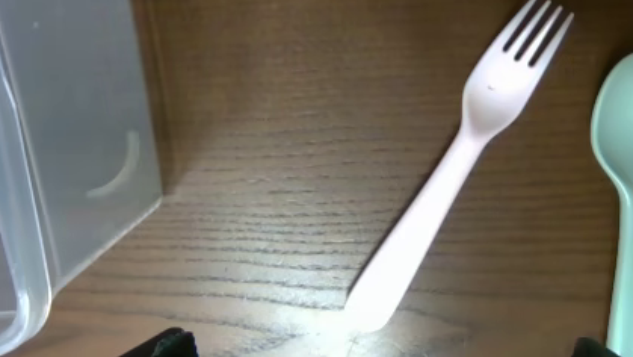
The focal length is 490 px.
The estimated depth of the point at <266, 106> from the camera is 21.5 centimetres.
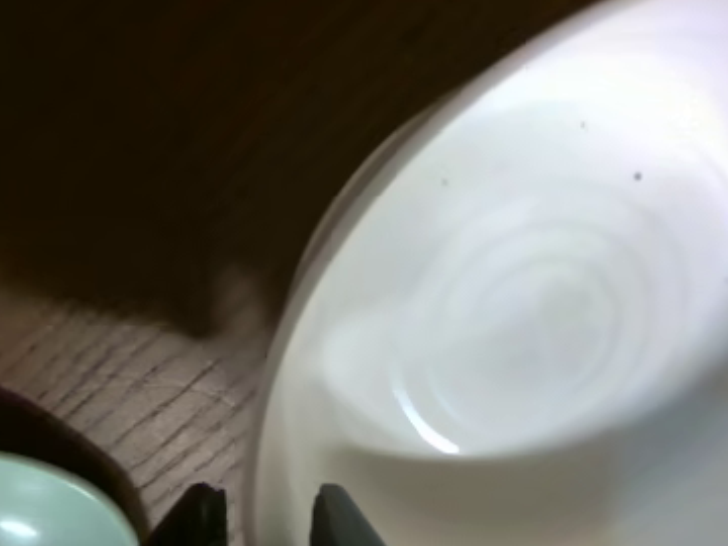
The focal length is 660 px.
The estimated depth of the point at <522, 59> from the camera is 10.9 centimetres.
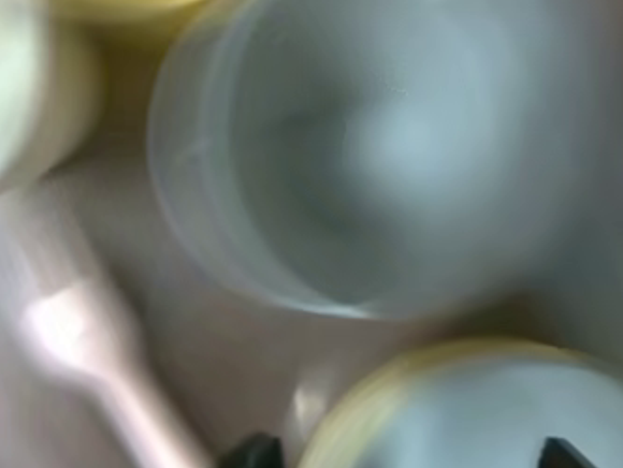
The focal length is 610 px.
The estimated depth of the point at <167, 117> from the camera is 20.7 centimetres.
